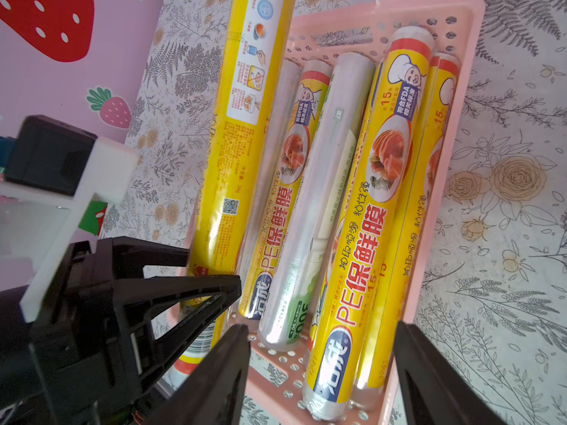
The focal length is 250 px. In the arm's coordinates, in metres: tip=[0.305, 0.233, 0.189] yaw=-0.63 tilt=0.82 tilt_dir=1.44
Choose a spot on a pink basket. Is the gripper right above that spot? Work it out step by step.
Pink basket: at (449, 12)
Going straight down, the gripper lands at: (392, 299)
Gap right in the picture ~ 0.066 m
Gap up in the picture ~ 0.209 m
Picture right, in the arm's axes = (cos(yaw), sin(yaw)) = (cos(-0.63), sin(-0.63)) = (0.808, -0.589)
Picture up, in the arm's axes = (-sin(yaw), cos(yaw)) = (0.589, 0.808)
Move = gap right * picture right + gap up * picture up = 0.066 * (0.808, -0.589) + 0.209 * (0.589, 0.808) = (0.176, 0.130) m
Goal = tip + move = (0.305, 0.233) + (0.176, 0.130) = (0.481, 0.363) m
Length of the move = sqrt(0.176**2 + 0.130**2) = 0.219 m
Lined up (within 0.02 m)? 0.219 >= 0.02, so no
